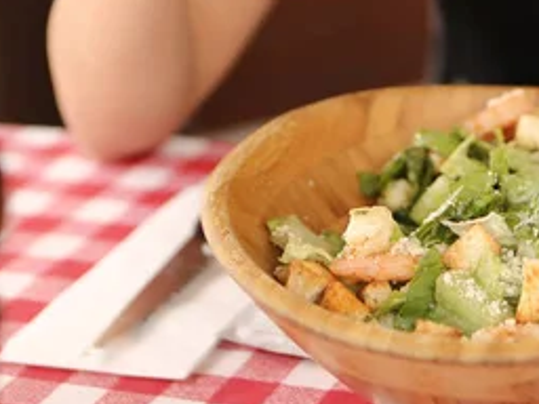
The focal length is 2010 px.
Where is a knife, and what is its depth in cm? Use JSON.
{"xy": [161, 287], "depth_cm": 83.5}
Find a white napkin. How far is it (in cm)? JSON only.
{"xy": [118, 289], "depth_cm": 83.8}
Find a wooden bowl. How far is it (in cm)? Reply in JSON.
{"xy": [506, 371], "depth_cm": 65.5}
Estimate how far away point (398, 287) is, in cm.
74.7
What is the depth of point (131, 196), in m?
0.958
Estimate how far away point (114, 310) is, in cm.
81.9
